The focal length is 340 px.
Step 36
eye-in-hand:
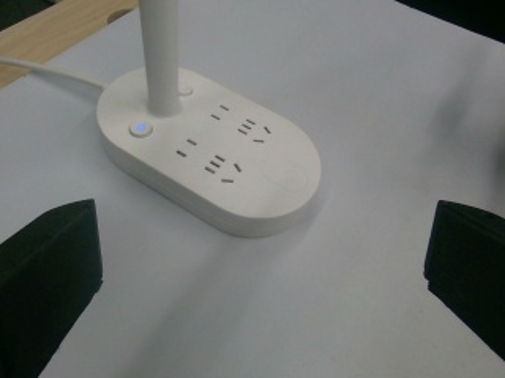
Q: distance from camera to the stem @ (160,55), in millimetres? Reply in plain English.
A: Estimated at 209 mm.
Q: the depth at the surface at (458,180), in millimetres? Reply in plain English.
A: Approximately 308 mm.
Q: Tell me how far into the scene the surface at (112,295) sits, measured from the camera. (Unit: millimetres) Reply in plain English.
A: Looks like 208 mm.
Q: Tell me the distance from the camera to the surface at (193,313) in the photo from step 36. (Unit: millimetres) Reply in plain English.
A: Looks like 211 mm.
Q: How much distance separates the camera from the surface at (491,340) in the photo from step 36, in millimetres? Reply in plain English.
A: It's 75 mm away.
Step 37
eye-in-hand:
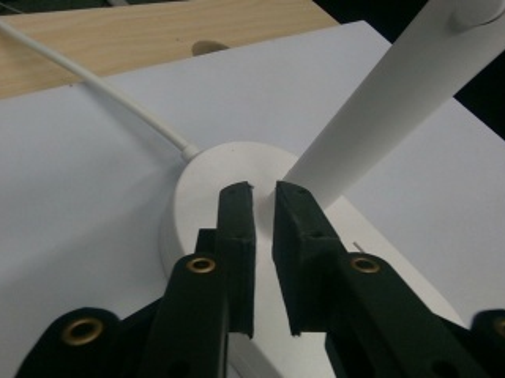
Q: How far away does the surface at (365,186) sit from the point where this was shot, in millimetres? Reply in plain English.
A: I'd estimate 257 mm.
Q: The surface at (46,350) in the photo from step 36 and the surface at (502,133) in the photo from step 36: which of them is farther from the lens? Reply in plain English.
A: The surface at (502,133) in the photo from step 36 is farther.
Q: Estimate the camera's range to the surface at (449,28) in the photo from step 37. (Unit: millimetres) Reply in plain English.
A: The depth is 83 mm.
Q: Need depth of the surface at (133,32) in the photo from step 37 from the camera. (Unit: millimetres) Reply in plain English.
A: Around 282 mm.
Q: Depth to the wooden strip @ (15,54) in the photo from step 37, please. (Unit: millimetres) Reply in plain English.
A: Its depth is about 219 mm.
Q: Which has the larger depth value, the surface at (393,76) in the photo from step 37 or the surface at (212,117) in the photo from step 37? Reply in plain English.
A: The more distant is the surface at (212,117) in the photo from step 37.
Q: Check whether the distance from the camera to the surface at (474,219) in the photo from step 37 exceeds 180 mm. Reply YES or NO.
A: YES
